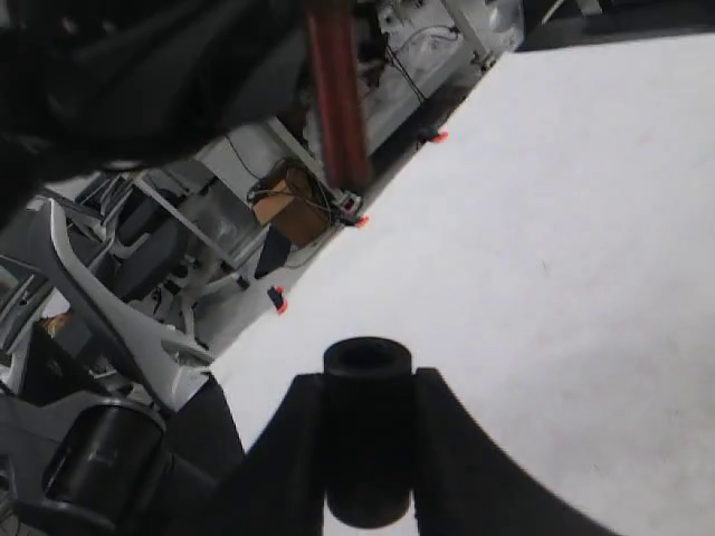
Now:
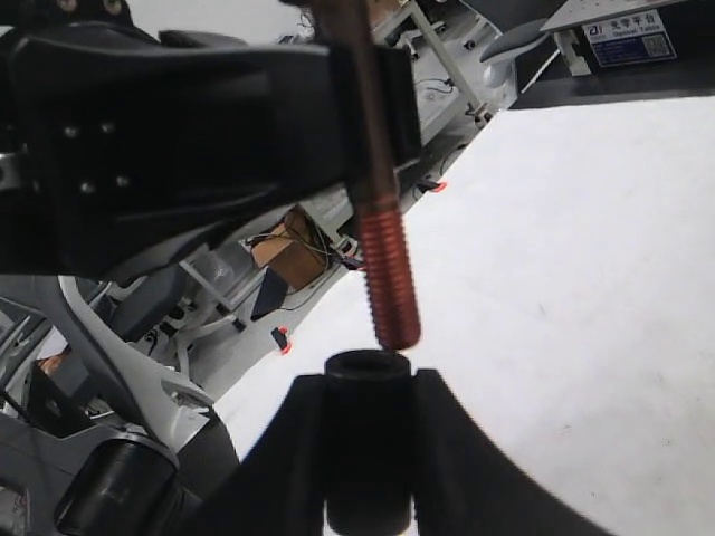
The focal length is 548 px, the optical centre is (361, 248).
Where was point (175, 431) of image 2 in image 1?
[177, 391]
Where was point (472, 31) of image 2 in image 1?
out of view
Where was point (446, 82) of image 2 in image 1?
[451, 29]
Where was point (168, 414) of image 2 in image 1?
[169, 374]
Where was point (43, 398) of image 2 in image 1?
[43, 358]
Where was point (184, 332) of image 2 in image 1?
[189, 290]
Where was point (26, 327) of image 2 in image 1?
[30, 286]
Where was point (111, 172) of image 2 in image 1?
moved
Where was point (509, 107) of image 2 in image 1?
[516, 50]
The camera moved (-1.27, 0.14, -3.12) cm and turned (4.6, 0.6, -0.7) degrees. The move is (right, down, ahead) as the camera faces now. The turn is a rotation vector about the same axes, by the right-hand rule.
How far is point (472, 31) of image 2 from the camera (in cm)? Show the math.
Same point in image 1: out of view, so can't triangulate
Estimated depth ≈ 371.4 cm
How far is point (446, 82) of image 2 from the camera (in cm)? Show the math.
Same point in image 1: (451, 29)
Lens distortion: small
Without the rotation = (451, 29) rotated by (-4.6, -0.6, 0.7) degrees = (445, 80)
Parallax in y = 80 - 82 = -2 px, too small to triangulate
Estimated depth ≈ 277.9 cm
